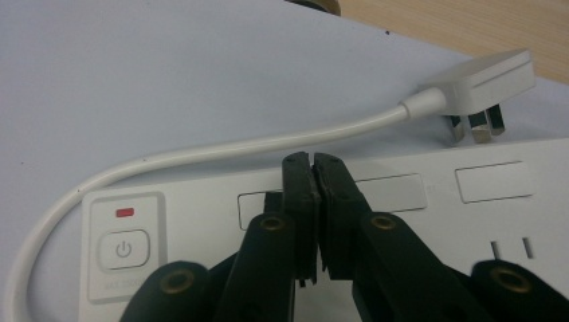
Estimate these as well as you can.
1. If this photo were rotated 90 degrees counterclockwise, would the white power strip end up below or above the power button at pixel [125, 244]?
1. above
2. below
1. above
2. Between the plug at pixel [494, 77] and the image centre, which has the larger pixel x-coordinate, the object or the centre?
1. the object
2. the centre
1. the object
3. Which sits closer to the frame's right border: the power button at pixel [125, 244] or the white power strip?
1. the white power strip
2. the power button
1. the white power strip
